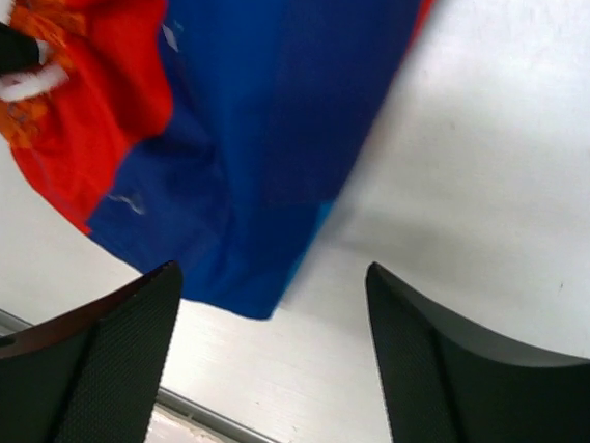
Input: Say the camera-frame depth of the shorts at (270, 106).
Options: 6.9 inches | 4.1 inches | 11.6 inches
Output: 6.9 inches
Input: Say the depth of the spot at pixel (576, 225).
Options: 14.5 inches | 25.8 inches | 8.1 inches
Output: 8.1 inches
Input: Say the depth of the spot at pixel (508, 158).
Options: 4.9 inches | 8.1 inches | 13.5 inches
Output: 8.1 inches
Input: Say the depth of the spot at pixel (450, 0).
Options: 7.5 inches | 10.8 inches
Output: 7.5 inches
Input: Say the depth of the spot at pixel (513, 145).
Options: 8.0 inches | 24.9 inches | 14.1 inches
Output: 8.0 inches
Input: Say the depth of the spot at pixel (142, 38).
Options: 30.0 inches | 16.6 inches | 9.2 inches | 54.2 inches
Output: 9.2 inches
